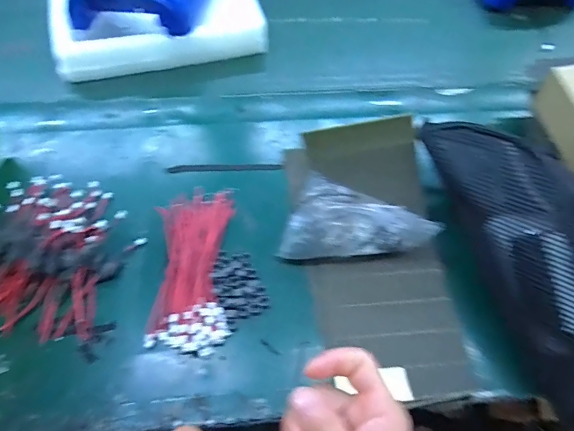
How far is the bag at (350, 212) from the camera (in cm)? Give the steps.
Edge pixels: (303, 184), (435, 237)
True span ≈ 14.2 cm
Span in pixels = √((435 - 303)² + (237 - 184)²) = 142 px
Focal length ≈ 390 px
Distance = focal length × true span / span in pixels = 390 × 14.2 / 142 = 39.0 cm
